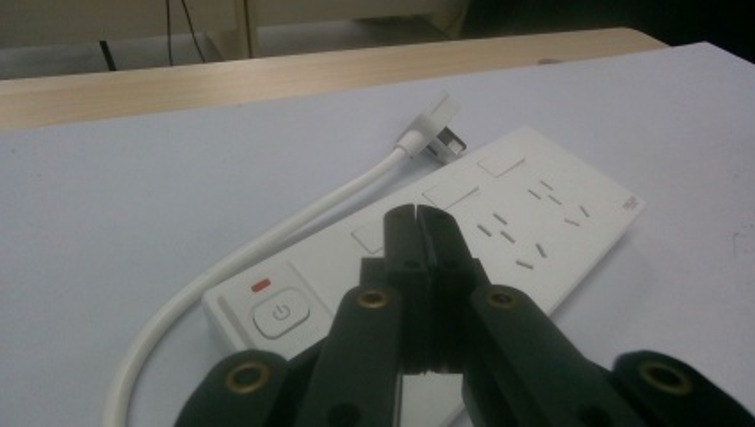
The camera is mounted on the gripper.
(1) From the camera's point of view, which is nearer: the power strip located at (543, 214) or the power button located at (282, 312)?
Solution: the power button
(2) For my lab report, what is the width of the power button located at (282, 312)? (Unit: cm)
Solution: 1.4 cm
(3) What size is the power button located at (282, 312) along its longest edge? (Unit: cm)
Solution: 1.9 cm
